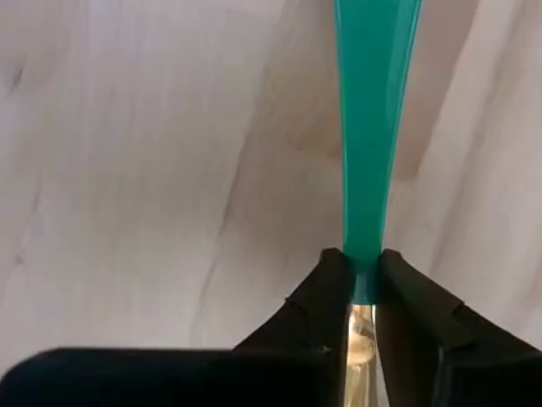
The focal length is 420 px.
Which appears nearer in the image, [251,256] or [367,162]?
[367,162]

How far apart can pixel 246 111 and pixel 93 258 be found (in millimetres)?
58

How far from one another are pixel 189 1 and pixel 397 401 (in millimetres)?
100

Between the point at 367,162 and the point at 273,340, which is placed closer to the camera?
the point at 273,340

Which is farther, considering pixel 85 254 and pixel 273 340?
pixel 85 254

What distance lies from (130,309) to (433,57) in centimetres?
10.8

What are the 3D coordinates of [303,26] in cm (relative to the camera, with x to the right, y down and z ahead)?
(0.8, -4.5, 10.5)

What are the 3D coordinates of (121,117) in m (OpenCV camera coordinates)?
(-0.038, -0.022, 0.110)

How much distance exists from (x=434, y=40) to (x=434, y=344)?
81 mm

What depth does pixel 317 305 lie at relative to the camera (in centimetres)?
7.4

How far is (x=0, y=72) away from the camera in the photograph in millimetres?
107

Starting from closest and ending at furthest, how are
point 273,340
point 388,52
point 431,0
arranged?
1. point 273,340
2. point 388,52
3. point 431,0

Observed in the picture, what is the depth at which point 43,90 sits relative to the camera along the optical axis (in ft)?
0.35

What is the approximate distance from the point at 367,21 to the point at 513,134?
0.192ft

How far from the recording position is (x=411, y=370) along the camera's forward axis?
66mm

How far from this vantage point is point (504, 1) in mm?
103

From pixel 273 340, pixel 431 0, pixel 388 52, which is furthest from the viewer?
pixel 431 0

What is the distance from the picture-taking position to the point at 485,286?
120 mm

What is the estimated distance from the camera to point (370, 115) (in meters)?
0.09

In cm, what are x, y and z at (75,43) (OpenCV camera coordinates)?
(-4.8, -3.9, 10.6)

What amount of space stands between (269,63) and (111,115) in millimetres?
42

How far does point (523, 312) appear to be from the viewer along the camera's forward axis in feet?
0.40

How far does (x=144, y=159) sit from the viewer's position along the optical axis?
0.11 metres
